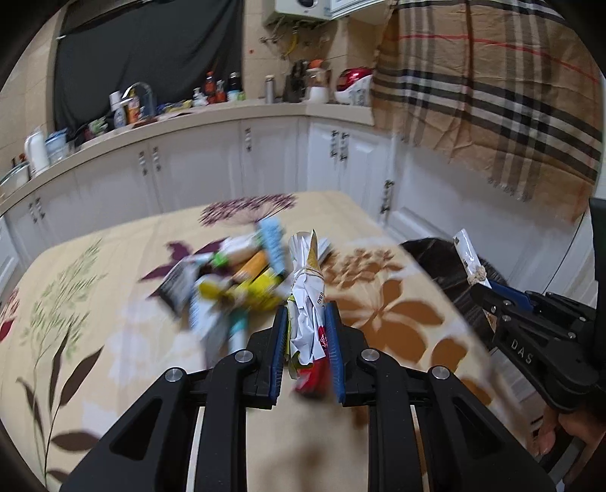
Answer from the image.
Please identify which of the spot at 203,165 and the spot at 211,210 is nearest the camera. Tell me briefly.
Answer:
Should be the spot at 211,210.
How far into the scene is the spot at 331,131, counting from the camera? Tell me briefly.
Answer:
I'd say 0.883 meters.
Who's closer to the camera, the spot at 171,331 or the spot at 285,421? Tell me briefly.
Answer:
The closer one is the spot at 285,421.
